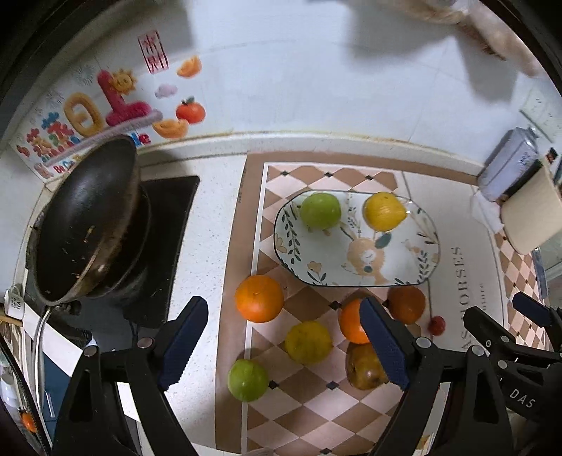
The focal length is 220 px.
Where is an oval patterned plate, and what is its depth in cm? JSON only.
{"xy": [404, 270], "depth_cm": 29.6}
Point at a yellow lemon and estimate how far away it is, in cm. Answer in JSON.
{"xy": [385, 211], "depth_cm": 28.4}
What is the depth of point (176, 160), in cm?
43.4
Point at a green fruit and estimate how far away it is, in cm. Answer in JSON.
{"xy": [248, 380], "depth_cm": 21.5}
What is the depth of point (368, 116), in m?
0.333
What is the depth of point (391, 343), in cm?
7.2
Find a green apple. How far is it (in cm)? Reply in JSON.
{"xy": [320, 210], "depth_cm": 29.9}
